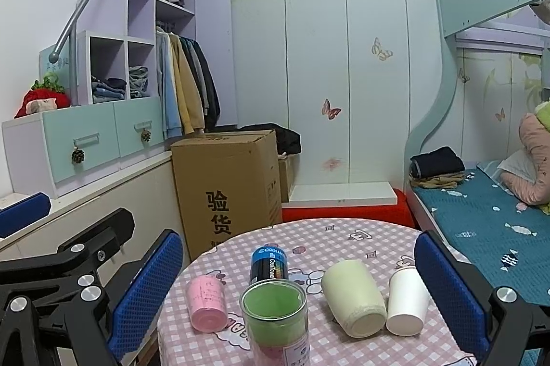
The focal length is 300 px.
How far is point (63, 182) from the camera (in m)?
0.78
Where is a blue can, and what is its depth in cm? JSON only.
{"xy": [268, 265], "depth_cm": 44.5}
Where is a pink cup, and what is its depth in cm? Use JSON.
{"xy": [206, 303], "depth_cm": 36.3}
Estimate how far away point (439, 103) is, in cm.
175.3
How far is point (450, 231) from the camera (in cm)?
111.8
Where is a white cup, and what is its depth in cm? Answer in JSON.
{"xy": [406, 300], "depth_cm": 34.1}
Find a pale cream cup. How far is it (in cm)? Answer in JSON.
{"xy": [354, 298], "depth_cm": 35.2}
